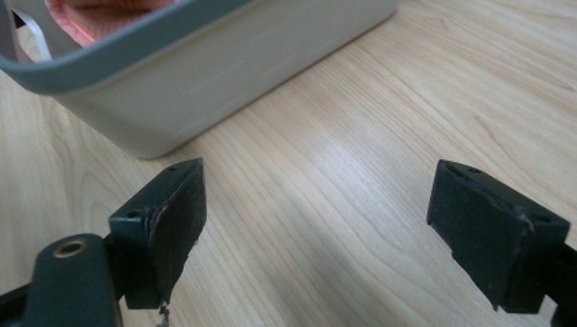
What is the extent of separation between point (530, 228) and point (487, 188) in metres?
0.01

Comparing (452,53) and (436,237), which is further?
(452,53)

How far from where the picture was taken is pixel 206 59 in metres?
0.16

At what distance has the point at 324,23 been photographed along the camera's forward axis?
19.9cm

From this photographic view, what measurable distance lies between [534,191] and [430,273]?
0.07 meters

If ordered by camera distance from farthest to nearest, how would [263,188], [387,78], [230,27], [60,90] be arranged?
[387,78] → [263,188] → [230,27] → [60,90]

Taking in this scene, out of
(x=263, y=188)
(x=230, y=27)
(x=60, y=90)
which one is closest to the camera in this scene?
(x=60, y=90)

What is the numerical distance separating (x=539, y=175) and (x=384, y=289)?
0.350 ft

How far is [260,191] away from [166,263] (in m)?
0.11

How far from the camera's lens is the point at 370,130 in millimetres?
189

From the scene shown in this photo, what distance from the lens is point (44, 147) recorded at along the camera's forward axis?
224mm

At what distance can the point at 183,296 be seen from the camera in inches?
6.04

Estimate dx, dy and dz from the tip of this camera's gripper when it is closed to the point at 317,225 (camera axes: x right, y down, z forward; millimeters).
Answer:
(8, 28, 50)

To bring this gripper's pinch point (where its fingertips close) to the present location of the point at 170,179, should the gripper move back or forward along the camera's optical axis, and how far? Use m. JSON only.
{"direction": "back", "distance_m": 0.033}

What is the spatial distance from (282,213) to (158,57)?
0.339 ft

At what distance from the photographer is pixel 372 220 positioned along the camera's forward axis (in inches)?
6.30

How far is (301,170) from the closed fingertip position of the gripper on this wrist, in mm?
69

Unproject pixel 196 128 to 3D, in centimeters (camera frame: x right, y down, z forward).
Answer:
(-6.1, -2.3, 19.8)

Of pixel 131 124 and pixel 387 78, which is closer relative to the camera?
pixel 131 124

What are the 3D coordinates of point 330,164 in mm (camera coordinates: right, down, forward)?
(26, 1, 181)

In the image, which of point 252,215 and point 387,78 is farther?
point 387,78

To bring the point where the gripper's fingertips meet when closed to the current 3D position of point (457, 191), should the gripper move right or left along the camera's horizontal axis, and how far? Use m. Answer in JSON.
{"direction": "right", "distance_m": 0.035}

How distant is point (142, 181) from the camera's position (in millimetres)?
195

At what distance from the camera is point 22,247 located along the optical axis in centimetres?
18.3

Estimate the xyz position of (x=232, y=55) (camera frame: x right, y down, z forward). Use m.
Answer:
(-0.032, -0.063, 0.171)

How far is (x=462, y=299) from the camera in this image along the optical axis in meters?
0.14

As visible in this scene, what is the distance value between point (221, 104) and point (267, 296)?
121 mm
